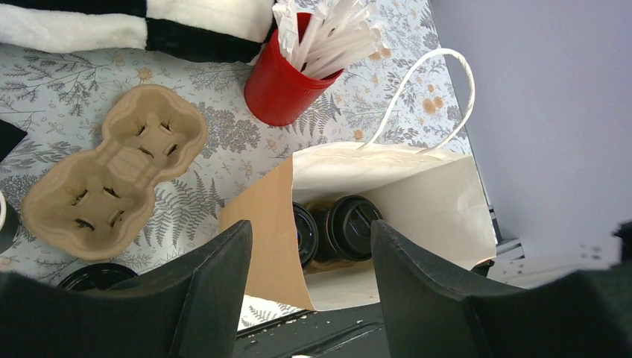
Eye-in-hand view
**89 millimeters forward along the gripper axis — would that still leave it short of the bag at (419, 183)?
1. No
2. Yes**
2.

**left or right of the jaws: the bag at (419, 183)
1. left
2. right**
2.

